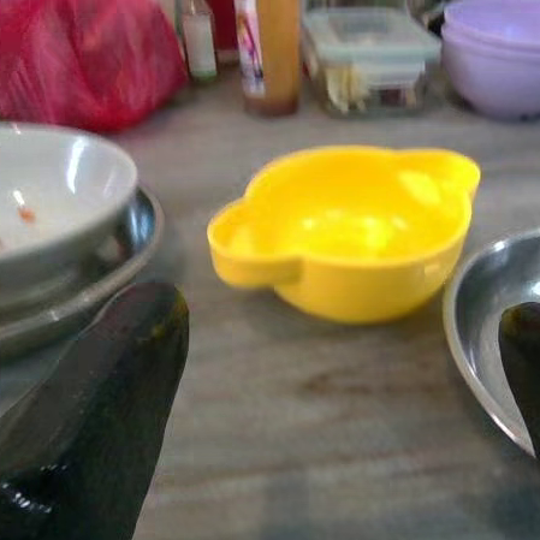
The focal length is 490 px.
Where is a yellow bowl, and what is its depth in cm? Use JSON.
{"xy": [352, 231], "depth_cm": 27.8}
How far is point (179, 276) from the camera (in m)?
0.277
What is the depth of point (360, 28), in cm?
45.6
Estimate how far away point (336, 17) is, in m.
0.479
